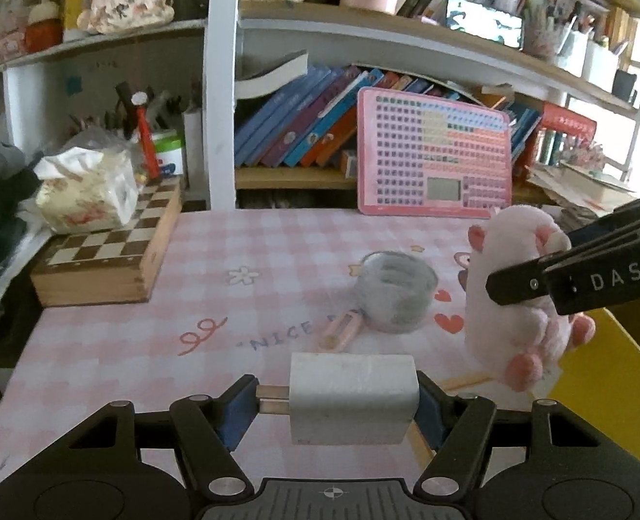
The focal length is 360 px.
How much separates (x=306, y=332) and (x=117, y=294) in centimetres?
20.5

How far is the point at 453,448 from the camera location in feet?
0.223

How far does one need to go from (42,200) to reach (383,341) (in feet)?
1.355

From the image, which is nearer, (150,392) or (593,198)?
(150,392)

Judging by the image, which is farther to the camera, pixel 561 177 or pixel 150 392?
pixel 561 177

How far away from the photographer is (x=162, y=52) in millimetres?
638

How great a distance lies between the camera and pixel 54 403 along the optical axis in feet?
0.755

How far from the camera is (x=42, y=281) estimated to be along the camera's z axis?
1.029 ft

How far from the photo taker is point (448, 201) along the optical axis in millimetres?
602

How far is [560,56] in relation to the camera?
1.618ft

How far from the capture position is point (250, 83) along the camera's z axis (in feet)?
1.649

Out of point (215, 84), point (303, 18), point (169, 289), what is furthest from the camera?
point (303, 18)

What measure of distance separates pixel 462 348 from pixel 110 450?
1.079 feet

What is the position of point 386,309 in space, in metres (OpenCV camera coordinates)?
(0.064, 0.047, 0.344)

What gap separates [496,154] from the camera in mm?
612

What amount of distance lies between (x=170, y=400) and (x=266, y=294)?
160 mm

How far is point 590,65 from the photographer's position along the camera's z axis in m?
0.508

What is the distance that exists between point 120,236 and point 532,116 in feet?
2.644

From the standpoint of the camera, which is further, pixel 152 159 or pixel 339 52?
pixel 339 52

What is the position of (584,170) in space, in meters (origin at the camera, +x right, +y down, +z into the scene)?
(0.568, -0.210, 0.620)

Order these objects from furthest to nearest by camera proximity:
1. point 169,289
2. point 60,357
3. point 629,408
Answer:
point 169,289, point 60,357, point 629,408

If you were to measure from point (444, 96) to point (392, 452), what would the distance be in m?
0.601

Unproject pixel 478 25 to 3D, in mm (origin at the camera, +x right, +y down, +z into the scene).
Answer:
(266, -417, 491)
